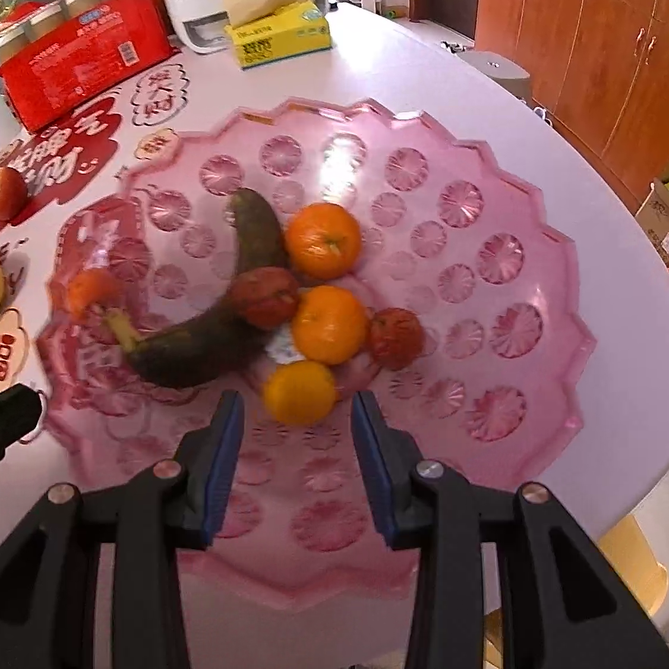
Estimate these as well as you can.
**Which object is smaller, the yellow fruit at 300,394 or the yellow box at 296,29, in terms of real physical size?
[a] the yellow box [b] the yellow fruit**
b

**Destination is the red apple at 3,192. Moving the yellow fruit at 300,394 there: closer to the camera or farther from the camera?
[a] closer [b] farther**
b

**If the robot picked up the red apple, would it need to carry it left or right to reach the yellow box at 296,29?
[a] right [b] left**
a

